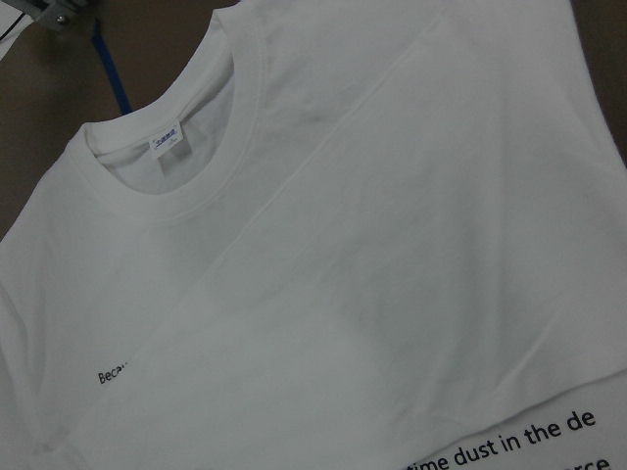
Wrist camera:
What's the depth to the spot at column 411, row 20?
A. 601 mm
B. 135 mm
C. 285 mm
C
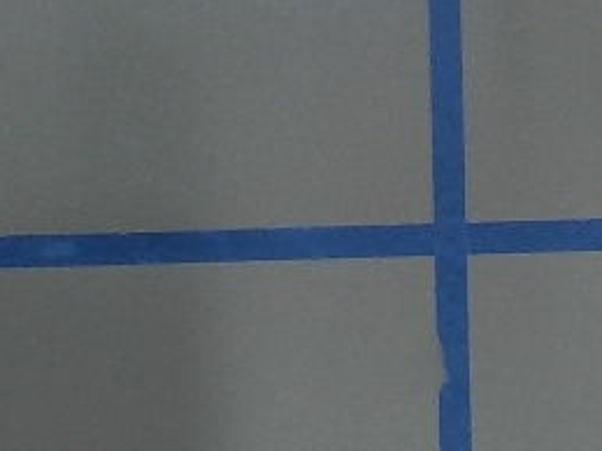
What's the depth to the spot at column 598, row 194?
A. 74 mm
B. 326 mm
C. 199 mm
D. 121 mm
B
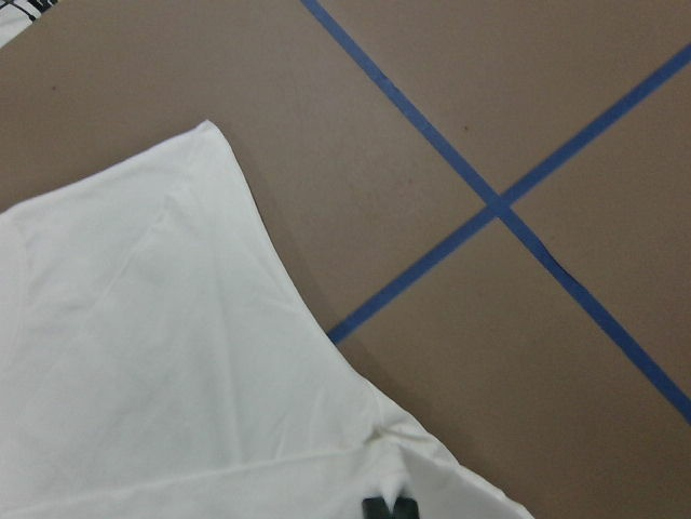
What's the depth to the spot at column 321, row 178?
A. 363 mm
B. 554 mm
A
